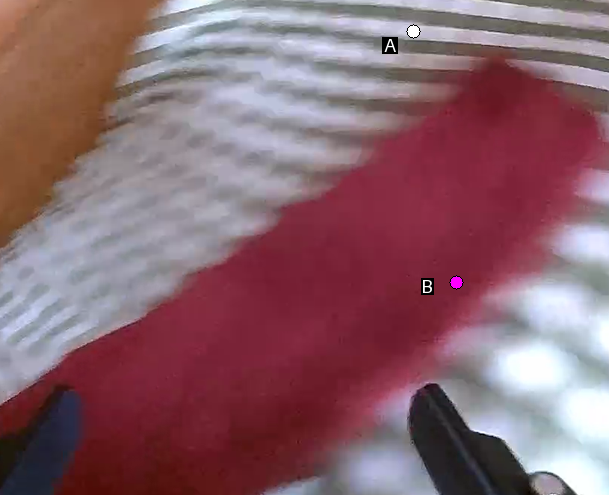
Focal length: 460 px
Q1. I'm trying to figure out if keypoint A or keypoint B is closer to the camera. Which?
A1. keypoint B

